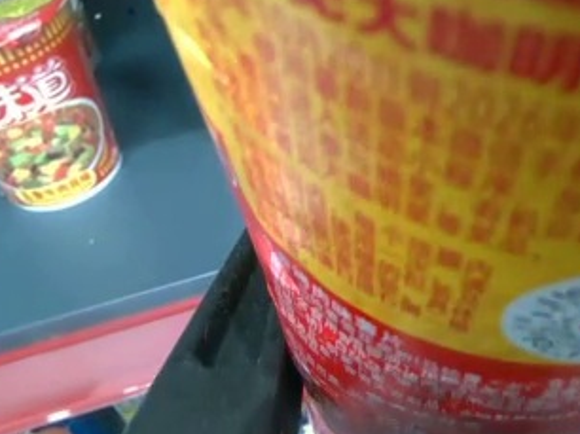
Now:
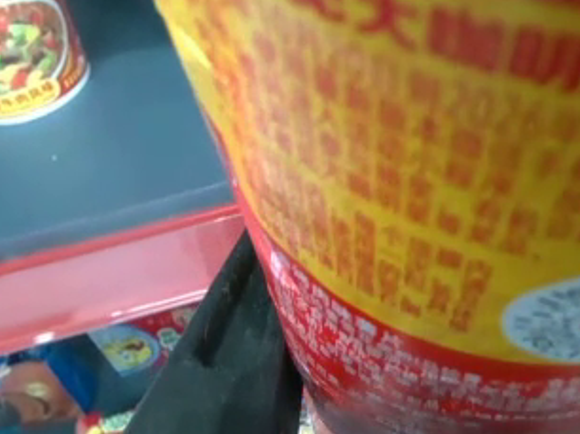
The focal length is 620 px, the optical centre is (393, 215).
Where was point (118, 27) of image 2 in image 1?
[148, 118]
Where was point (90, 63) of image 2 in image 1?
[122, 152]
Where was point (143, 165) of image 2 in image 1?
[172, 247]
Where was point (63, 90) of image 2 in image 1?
[99, 178]
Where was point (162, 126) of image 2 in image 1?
[188, 210]
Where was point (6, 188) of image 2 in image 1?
[49, 271]
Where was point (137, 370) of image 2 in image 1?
out of view
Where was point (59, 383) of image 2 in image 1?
out of view
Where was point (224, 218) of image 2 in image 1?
hidden
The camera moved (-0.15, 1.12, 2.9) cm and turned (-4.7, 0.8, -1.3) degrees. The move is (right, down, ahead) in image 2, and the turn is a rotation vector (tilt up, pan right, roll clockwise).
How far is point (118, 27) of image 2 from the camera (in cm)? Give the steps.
In image 1: (148, 118)
Lens distortion: small
With the camera's turn undone = (148, 118) rotated by (4.7, -0.8, 1.3) degrees = (137, 59)
Parallax in y = 59 - 27 = 32 px
Pixels from centre = 59 - 215 = -156 px
Depth = (focal length · move down - pixels from centre · move ahead) / parallax = (620 · 1.12 - (-156) · 2.9) / 32 = (694.4 - (-452.4)) / 32 = 1146.8 / 32 = 35.8 cm
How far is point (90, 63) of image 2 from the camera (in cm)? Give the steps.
In image 1: (122, 152)
Lens distortion: small
With the camera's turn undone = (122, 152) rotated by (4.7, -0.8, 1.3) degrees = (110, 93)
Parallax in y = 93 - 63 = 30 px
Pixels from centre = 93 - 215 = -122 px
Depth = (focal length · move down - pixels from centre · move ahead) / parallax = (620 · 1.12 - (-122) · 2.9) / 30 = (694.4 - (-353.8)) / 30 = 1048.2 / 30 = 34.9 cm
